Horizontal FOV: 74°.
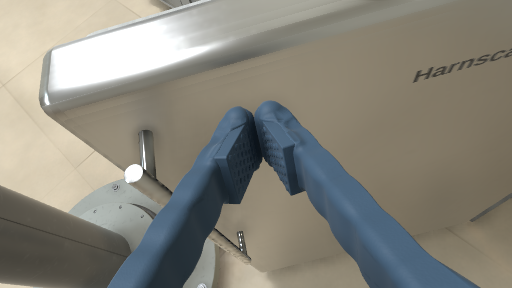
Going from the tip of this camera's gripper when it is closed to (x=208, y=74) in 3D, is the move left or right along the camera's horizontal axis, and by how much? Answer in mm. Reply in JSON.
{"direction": "left", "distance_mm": 28}

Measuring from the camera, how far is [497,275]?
84.0cm

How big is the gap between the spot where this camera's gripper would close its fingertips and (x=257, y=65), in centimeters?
4.1

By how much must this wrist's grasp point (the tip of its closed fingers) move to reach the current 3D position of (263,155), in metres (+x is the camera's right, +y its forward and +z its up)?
(0.002, -0.005, -0.013)

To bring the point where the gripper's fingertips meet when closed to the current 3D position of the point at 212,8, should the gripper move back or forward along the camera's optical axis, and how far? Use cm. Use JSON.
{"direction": "forward", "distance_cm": 2.1}

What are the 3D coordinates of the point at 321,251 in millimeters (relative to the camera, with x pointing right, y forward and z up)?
(151, 788, -247)

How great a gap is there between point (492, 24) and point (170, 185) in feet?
0.868

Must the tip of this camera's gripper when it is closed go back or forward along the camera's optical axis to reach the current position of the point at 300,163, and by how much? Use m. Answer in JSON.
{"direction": "back", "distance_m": 0.042}

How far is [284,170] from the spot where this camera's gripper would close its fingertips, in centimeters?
4.0

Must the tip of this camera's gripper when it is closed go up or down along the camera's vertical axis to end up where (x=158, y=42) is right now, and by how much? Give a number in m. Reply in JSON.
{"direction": "up", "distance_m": 0.050}

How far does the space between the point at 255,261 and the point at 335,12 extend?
0.630 meters

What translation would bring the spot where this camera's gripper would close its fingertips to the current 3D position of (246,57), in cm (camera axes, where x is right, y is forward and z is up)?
(-0.6, 1.1, 4.0)

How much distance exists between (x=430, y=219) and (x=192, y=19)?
0.702 m

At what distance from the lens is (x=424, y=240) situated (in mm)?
902

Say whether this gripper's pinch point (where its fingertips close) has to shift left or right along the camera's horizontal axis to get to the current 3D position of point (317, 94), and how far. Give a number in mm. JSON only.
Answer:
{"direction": "right", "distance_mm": 40}

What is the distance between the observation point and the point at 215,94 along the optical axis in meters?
0.208

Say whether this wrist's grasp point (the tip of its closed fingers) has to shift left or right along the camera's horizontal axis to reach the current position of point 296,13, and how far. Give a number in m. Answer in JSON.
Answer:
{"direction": "right", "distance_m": 0.021}

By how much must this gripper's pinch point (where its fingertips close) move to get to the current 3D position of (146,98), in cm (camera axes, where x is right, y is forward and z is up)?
(-6.5, 2.1, 1.9)

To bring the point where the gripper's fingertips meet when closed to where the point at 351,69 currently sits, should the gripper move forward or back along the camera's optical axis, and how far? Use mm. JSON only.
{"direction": "forward", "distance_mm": 38}

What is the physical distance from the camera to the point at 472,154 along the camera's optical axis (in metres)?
0.408
